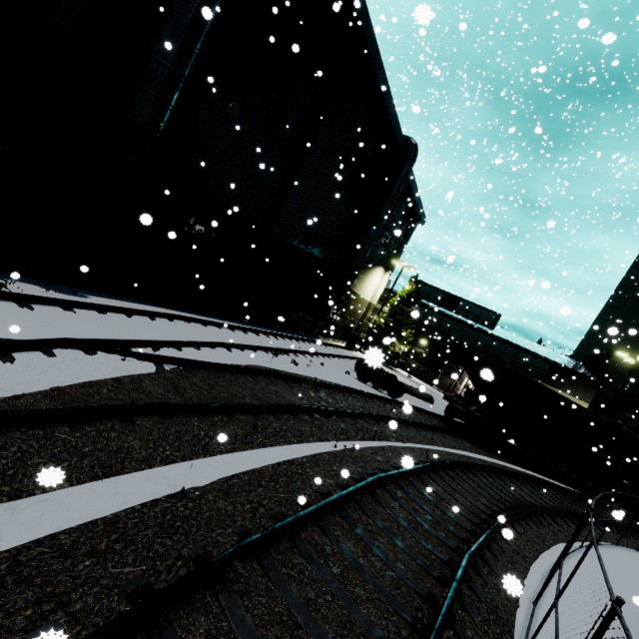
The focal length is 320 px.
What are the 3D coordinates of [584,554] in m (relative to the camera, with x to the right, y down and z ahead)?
(3.73, 3.31, 4.49)

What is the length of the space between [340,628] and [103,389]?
5132 mm

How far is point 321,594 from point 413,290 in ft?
99.5

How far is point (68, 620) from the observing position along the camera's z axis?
102 inches

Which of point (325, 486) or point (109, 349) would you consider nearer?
point (325, 486)

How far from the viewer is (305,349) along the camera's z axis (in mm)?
18656

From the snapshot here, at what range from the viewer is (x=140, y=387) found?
6.36 metres

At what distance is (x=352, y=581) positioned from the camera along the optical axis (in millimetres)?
4379

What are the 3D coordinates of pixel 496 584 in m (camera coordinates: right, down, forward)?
(3.34, 5.00, 6.02)

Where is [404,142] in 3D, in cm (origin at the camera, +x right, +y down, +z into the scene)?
(610, -1265, 2281)

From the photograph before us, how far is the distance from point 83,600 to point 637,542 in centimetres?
2078

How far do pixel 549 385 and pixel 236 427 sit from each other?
3302 centimetres

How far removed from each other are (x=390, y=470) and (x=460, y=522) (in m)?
1.87

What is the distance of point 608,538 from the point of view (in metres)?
12.5

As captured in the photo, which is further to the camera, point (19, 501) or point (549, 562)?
point (549, 562)

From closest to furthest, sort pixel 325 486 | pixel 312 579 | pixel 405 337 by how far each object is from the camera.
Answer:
pixel 312 579 < pixel 325 486 < pixel 405 337

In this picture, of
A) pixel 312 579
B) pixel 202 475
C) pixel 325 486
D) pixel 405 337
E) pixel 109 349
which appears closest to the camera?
pixel 312 579

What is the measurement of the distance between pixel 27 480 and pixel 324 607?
3731mm

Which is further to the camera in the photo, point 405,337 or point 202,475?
point 405,337

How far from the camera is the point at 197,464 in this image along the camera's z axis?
17.2 feet

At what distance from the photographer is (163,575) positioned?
128 inches

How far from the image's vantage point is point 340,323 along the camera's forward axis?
102ft

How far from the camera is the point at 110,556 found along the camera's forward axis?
3227 mm
